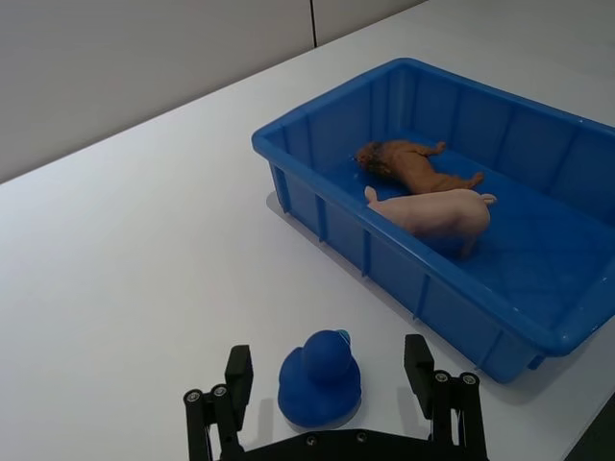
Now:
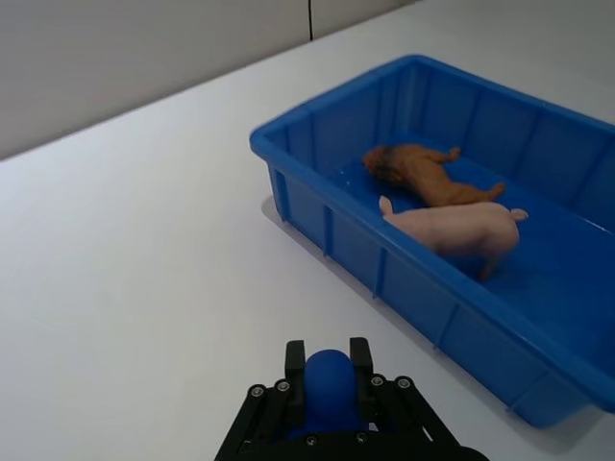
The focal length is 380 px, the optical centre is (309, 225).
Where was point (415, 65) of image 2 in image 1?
[403, 68]
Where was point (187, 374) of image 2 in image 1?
[201, 343]
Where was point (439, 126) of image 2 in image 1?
[428, 122]
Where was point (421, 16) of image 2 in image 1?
[419, 18]
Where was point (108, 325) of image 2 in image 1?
[133, 304]
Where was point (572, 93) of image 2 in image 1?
[560, 87]
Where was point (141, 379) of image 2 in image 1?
[162, 348]
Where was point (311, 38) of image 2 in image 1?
[315, 45]
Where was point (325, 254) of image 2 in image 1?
[321, 240]
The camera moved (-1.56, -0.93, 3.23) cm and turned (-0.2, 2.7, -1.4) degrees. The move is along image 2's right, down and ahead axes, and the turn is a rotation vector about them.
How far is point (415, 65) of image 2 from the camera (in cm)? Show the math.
In image 1: (403, 68)
Lens distortion: small
With the camera's turn undone = (403, 68) rotated by (0.2, -2.7, 1.4) degrees = (388, 70)
Disparity in x = 388 - 415 = -27 px
Pixels from centre = 388 - 309 = 79 px
Depth = (focal length * move right - pixels from centre * move ahead) / disparity = (380 * (-1.56) - 79 * 3.23) / (-27) = (-592.8 - 255.17) / (-27) = -847.97 / (-27) = 31.4 cm
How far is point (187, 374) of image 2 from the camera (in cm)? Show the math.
In image 1: (201, 343)
Lens distortion: small
With the camera's turn undone = (201, 343) rotated by (0.2, -2.7, 1.4) degrees = (179, 340)
Disparity in y = 340 - 374 = -34 px
Pixels from centre = 340 - 225 = 115 px
Depth = (focal length * move down - pixels from centre * move ahead) / disparity = (380 * (-0.93) - 115 * 3.23) / (-34) = (-353.4 - 371.45) / (-34) = -724.85 / (-34) = 21.3 cm
